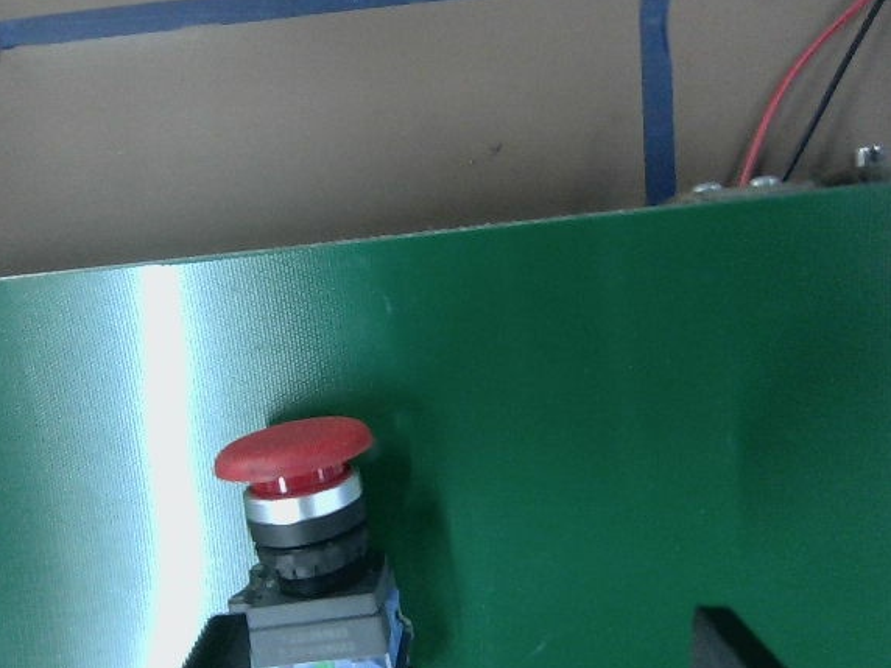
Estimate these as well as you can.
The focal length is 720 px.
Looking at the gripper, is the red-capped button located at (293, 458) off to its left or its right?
Left
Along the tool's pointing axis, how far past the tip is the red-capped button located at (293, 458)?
Roughly 1.7 cm
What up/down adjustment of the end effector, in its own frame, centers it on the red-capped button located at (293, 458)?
Up by 3.4 cm
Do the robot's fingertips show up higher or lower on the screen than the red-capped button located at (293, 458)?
Lower
